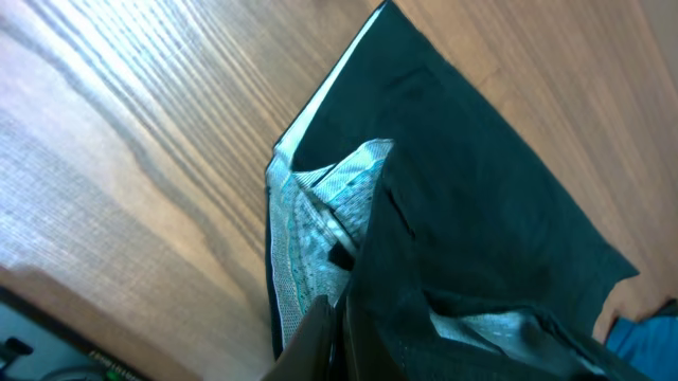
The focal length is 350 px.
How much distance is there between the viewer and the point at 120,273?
0.252 metres

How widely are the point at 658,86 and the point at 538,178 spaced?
0.961ft

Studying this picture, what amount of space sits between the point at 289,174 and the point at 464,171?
0.644 feet

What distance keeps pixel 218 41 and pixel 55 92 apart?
117mm

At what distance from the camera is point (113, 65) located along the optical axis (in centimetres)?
24.4

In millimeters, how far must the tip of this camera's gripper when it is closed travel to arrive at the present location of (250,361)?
240

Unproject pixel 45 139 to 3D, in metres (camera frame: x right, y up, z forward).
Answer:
(-0.200, 0.036, 0.231)

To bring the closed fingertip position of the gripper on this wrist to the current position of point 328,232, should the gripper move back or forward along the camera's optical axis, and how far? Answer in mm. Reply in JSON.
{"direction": "forward", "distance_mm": 209}

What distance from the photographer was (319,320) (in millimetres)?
77

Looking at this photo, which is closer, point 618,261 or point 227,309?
point 227,309

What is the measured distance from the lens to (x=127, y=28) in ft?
0.808

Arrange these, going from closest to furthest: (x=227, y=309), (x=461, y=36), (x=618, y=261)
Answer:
(x=227, y=309) < (x=461, y=36) < (x=618, y=261)

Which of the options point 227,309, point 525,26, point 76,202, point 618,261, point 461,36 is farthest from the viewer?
point 618,261

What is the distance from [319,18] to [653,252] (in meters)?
0.613

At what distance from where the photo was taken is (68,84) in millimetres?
234

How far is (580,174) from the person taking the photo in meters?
0.454

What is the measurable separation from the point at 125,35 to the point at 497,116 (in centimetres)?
36.5

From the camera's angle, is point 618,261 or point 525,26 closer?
point 525,26

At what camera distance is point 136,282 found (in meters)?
0.257

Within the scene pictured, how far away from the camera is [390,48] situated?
1.082 ft

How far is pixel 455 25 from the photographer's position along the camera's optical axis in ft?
1.187

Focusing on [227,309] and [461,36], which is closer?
[227,309]

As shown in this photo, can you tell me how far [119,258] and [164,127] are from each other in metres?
0.103

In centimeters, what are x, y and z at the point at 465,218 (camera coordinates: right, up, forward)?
(13.8, -3.0, 37.7)

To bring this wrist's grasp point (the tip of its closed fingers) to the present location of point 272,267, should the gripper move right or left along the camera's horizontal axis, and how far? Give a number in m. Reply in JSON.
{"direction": "left", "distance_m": 0.056}

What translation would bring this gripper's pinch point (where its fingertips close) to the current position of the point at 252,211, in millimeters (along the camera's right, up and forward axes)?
(-72, 17, 193)

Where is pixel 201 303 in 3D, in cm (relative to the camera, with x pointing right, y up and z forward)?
(-11.1, -9.0, 27.6)
